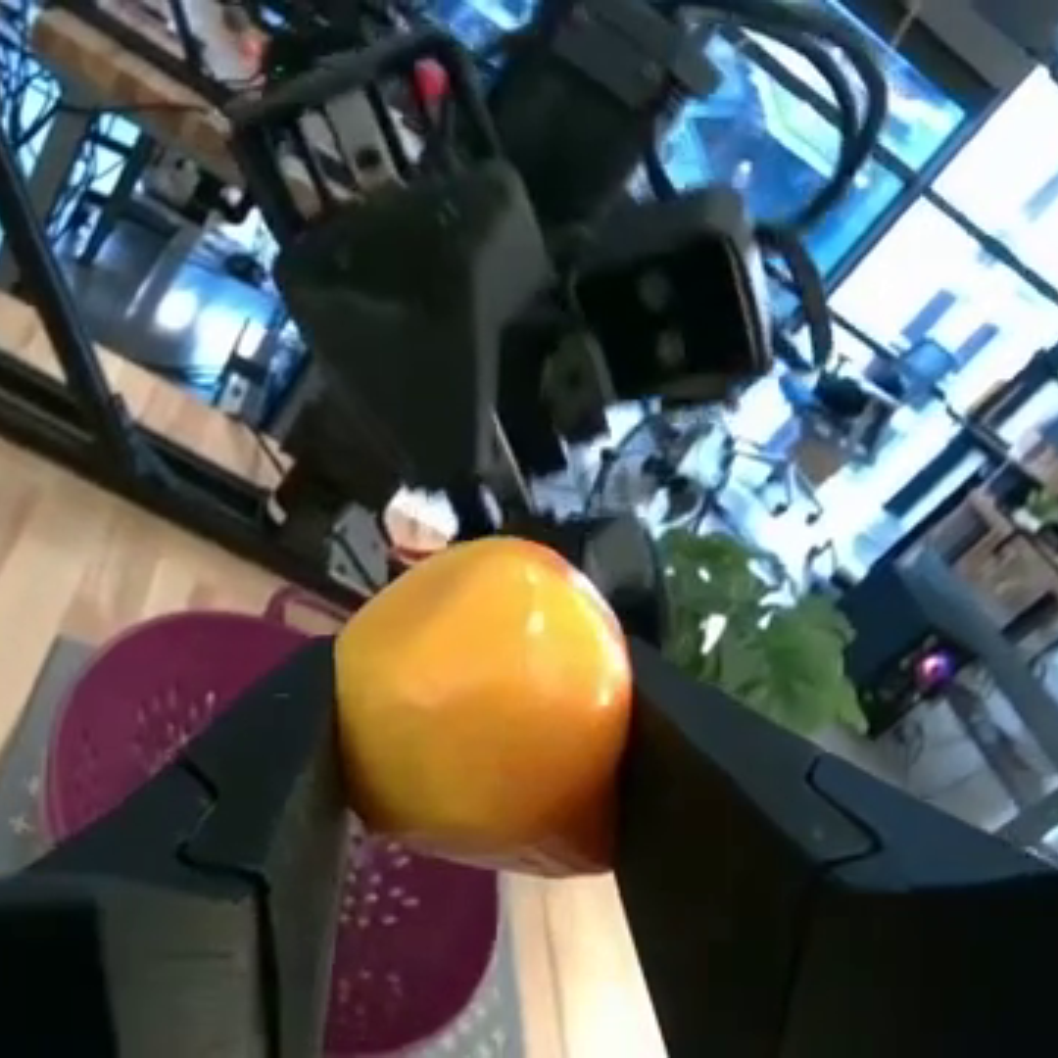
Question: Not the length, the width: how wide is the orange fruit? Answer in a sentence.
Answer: The physical width of the orange fruit comes out to 2.7 centimetres.

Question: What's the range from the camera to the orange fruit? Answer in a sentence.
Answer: From the lens, the orange fruit is about 8.6 centimetres away.

